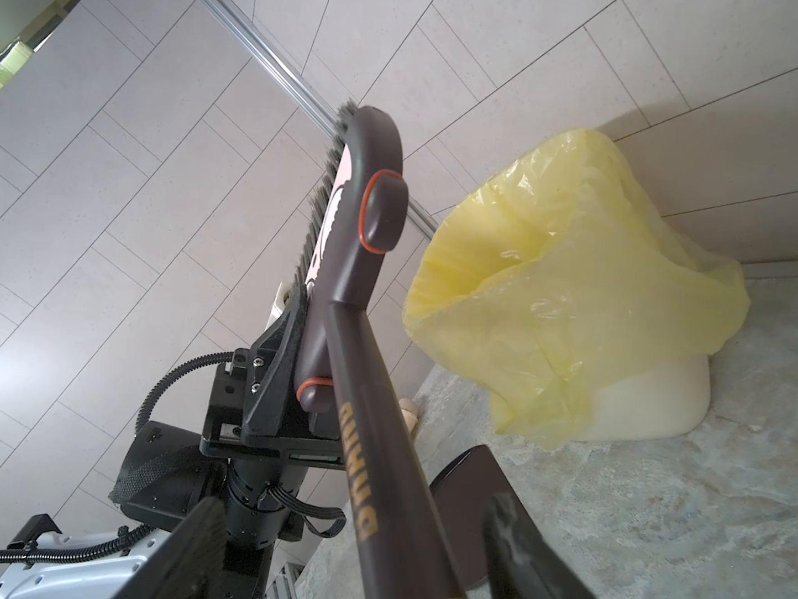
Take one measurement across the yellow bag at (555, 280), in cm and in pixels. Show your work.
Actual size ≈ 27.0 cm
Edges: (475, 191), (640, 373)
Size in the image = √((640 − 475)² + (373 − 191)²) = 246 px
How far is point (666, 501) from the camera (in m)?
0.360
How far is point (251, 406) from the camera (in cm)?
24.6
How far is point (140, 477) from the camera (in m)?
0.283
